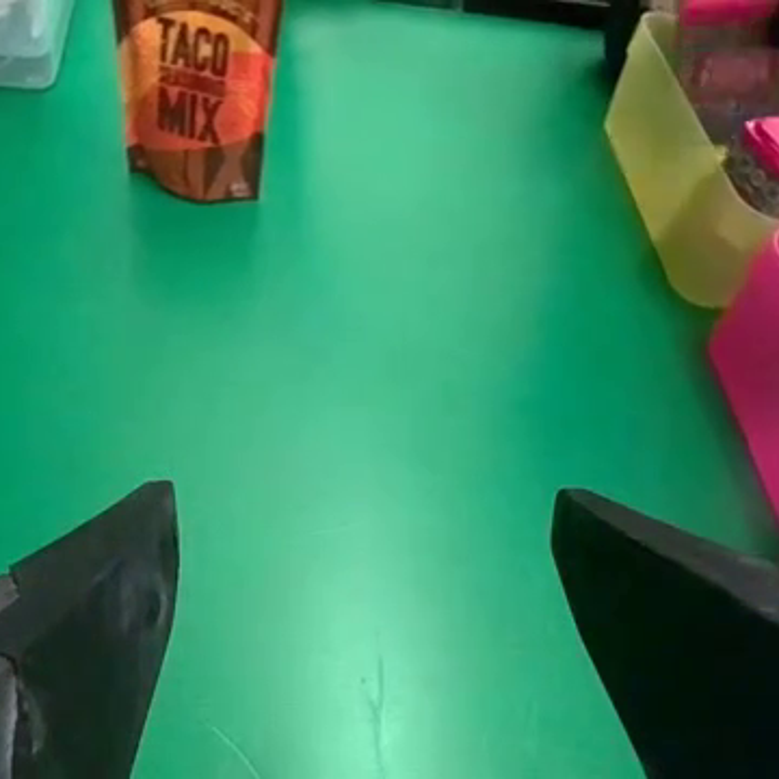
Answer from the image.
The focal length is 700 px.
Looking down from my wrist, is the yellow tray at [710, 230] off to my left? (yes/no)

No

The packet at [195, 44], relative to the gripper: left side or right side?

Left

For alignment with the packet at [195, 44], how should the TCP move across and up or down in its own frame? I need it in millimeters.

Left 61 millimeters; up 92 millimeters

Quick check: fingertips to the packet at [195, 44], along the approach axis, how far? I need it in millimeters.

253 millimeters

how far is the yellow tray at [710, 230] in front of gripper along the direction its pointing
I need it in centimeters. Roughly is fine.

26 centimeters

